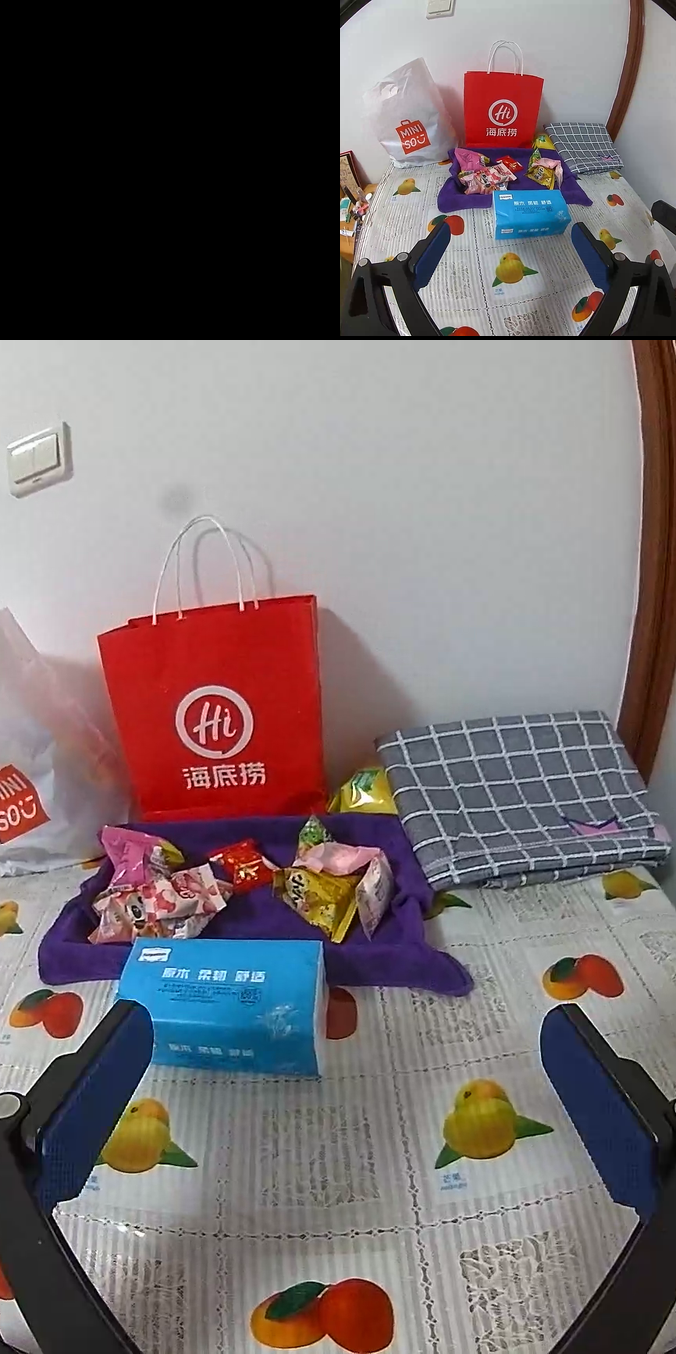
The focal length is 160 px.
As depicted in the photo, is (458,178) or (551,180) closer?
(458,178)

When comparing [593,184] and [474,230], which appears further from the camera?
[593,184]

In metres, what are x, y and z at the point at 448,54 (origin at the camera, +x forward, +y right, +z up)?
(0.384, -0.187, 0.363)

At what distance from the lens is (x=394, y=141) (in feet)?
1.244

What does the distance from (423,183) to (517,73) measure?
461 mm

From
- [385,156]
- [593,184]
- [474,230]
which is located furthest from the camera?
[385,156]

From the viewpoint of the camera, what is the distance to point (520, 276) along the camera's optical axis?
0.237 m

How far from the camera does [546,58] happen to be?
0.455m

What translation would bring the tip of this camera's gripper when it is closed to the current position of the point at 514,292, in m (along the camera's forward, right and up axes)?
(0.083, 0.008, -0.168)

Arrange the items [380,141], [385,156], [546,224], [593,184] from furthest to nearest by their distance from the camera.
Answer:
1. [385,156]
2. [593,184]
3. [380,141]
4. [546,224]

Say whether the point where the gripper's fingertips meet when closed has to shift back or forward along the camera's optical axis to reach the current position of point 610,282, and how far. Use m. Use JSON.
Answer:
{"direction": "back", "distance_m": 0.079}

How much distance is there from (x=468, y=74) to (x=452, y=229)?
1.249 feet

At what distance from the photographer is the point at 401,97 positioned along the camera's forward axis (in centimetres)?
29.1

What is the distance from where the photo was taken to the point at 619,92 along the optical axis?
1.841 feet

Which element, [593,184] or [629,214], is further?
[593,184]

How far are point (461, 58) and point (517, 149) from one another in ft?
1.184

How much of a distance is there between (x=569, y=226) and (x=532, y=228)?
0.114 meters

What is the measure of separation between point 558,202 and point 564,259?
0.396 ft

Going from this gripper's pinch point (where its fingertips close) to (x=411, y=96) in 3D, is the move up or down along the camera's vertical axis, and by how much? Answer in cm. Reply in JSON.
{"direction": "up", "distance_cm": 22.1}

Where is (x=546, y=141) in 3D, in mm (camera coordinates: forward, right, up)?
(562, 138, 95)

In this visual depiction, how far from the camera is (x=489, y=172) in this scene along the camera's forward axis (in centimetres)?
38.3

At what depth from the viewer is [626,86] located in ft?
1.704

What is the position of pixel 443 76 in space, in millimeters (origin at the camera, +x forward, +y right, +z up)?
(427, -210, 302)

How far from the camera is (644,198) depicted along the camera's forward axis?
0.524 metres

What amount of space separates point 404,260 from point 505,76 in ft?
1.449

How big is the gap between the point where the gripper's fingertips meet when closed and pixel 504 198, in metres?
0.187

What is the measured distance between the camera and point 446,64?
40.3 centimetres
